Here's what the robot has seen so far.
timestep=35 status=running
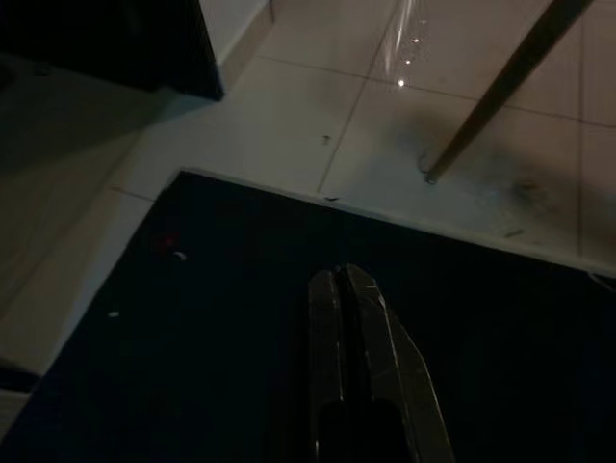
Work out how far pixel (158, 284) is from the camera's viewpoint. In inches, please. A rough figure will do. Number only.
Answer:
35
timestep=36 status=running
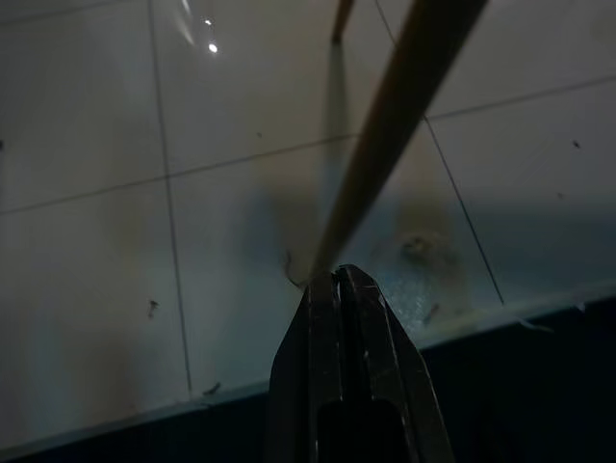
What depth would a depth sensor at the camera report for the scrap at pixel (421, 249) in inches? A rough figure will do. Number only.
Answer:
32
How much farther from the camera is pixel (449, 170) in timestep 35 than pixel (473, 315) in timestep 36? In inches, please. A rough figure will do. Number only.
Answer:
10
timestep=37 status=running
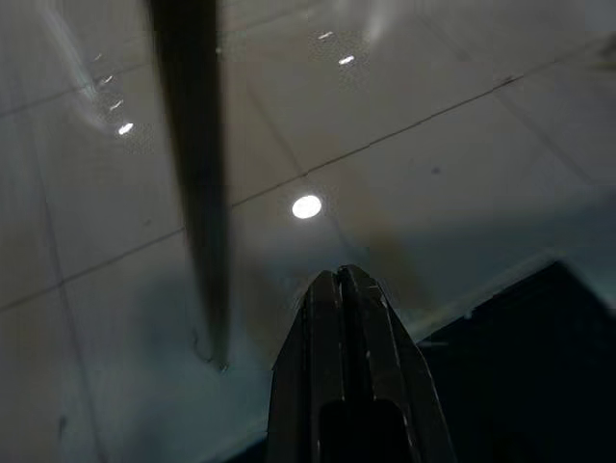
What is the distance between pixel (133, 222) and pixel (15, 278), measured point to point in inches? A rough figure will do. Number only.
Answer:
10
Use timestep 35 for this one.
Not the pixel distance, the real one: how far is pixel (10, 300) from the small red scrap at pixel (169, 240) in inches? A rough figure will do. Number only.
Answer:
14
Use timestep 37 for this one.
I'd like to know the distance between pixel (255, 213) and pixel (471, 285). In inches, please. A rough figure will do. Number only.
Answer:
20
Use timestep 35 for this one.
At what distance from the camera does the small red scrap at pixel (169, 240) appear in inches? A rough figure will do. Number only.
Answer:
36
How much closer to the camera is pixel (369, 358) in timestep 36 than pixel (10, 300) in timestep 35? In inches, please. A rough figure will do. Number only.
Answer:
32
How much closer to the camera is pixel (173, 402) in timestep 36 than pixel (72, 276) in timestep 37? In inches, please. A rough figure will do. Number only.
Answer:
6
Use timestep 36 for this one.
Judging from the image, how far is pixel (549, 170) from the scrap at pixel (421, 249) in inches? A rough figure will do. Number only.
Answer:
13
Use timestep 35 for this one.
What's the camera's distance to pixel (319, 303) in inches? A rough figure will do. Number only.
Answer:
3
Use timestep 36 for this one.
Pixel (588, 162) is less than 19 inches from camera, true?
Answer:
no
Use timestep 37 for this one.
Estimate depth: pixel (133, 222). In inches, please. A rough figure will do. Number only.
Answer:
35
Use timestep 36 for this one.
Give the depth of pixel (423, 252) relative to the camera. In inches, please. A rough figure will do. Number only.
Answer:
32
